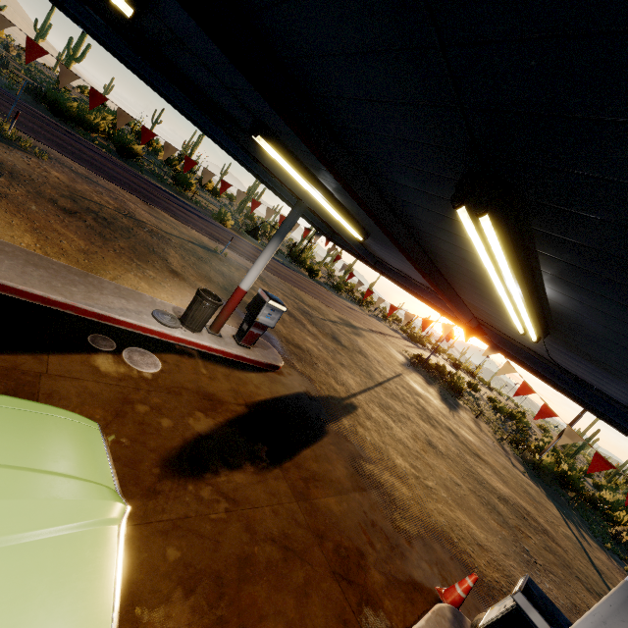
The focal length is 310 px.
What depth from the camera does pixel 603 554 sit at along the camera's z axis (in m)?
15.2

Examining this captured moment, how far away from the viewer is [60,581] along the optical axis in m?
1.81

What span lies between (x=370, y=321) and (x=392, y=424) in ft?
89.4

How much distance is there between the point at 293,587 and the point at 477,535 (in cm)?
691

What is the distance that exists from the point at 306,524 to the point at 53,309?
17.5 ft

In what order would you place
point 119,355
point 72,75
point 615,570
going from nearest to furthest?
1. point 119,355
2. point 72,75
3. point 615,570

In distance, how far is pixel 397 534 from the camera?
6.14 meters

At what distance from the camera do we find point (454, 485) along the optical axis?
1038 centimetres

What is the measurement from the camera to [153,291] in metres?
8.19

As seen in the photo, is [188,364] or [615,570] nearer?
[188,364]

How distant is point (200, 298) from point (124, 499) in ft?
16.3

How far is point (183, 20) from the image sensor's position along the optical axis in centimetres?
301

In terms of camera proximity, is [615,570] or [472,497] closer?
[472,497]

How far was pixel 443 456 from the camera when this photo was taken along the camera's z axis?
40.0ft

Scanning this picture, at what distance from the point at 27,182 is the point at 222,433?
8.94 meters

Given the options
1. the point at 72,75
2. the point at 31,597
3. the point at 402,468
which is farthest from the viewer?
the point at 402,468

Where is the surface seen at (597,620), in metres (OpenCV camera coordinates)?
(2.44, 2.64, 2.71)

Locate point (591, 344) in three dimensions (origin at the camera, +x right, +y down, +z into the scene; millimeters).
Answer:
(2997, 334, 3395)

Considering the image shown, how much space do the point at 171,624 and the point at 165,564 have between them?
48 cm

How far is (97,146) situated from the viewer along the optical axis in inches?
794

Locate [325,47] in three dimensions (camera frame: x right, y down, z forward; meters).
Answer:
(0.07, -1.60, 1.88)

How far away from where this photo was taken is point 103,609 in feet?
6.20

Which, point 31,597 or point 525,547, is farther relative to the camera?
point 525,547
